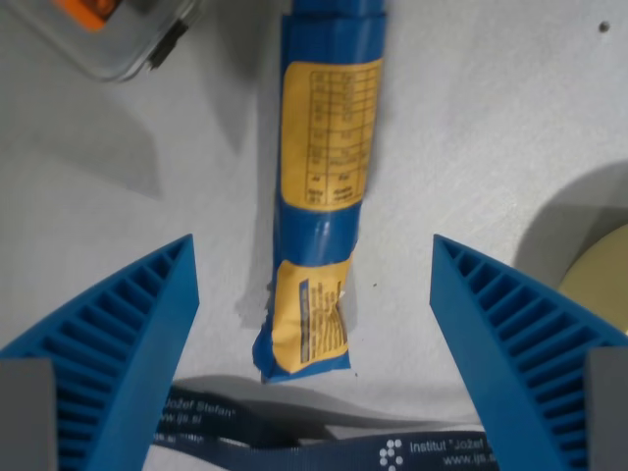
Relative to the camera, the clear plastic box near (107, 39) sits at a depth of one hundred ninety-two millimetres.
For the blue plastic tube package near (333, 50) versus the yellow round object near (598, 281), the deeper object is the yellow round object.
